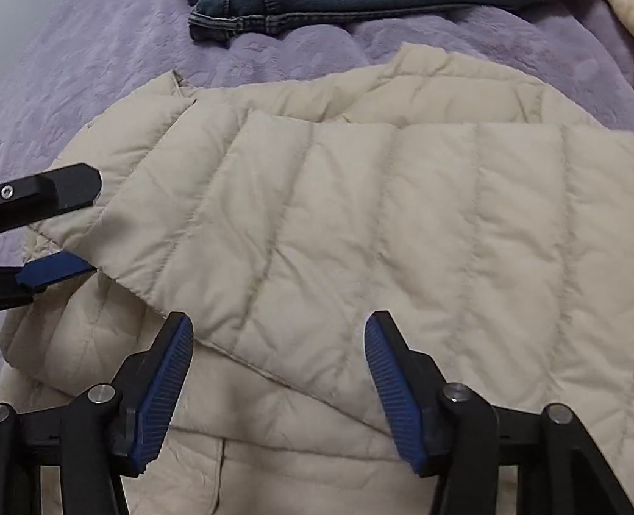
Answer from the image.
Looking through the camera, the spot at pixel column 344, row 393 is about 5.1 inches away.
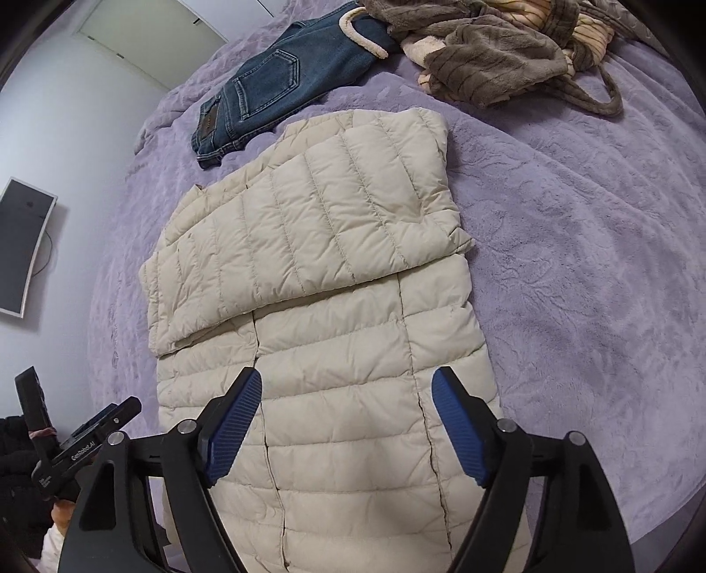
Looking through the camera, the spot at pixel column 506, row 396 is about 6.3 inches away.
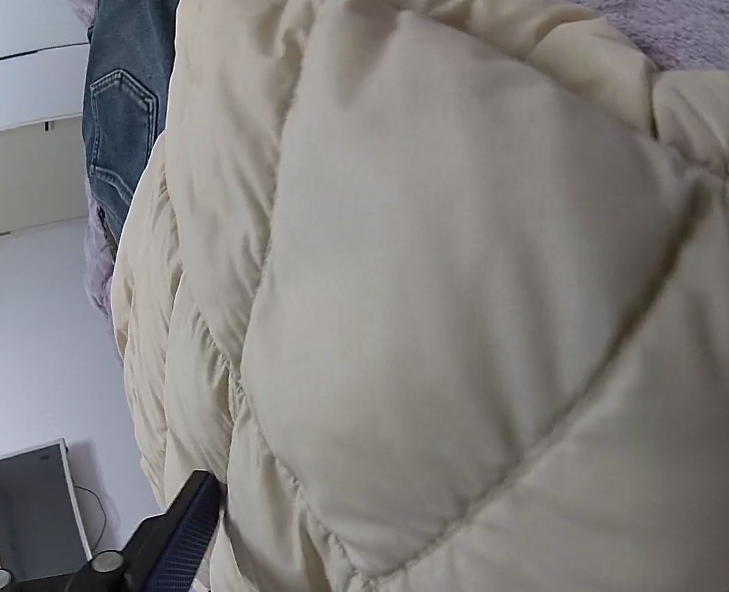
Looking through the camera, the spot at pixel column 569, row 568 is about 1.8 inches away.
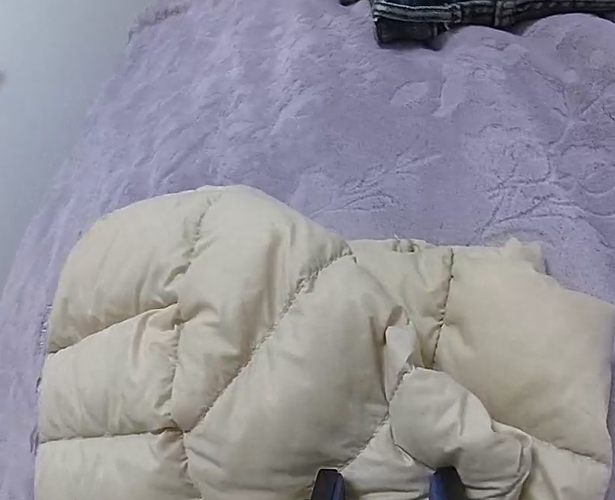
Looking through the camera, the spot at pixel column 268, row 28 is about 16.5 inches away.
